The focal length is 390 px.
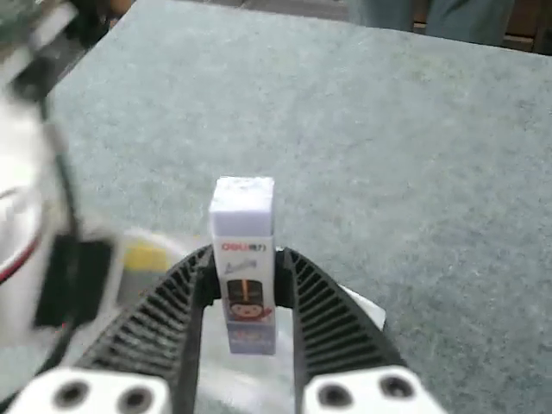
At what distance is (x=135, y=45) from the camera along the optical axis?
0.623 meters

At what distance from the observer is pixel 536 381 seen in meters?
0.267

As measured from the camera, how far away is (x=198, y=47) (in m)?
0.572

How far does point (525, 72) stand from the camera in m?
0.394

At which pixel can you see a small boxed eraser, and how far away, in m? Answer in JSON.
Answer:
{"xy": [243, 226], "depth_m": 0.117}

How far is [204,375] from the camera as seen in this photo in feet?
1.092

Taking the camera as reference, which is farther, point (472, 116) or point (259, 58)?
point (259, 58)

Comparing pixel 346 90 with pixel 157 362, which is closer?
pixel 157 362

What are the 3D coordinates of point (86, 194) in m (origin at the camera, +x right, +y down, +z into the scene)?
(-0.227, -0.011, 0.482)

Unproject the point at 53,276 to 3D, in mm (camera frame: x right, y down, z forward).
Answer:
(-111, 37, 200)

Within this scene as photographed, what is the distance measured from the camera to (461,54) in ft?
1.400

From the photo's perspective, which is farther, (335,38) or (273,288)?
(335,38)

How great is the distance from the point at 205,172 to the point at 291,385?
24.2cm

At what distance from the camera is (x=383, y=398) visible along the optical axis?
0.242ft

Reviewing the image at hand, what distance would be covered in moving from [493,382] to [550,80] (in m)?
0.292

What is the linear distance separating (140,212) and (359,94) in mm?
280

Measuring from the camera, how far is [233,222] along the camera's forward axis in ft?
0.380

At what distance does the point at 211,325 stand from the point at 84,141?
339 mm
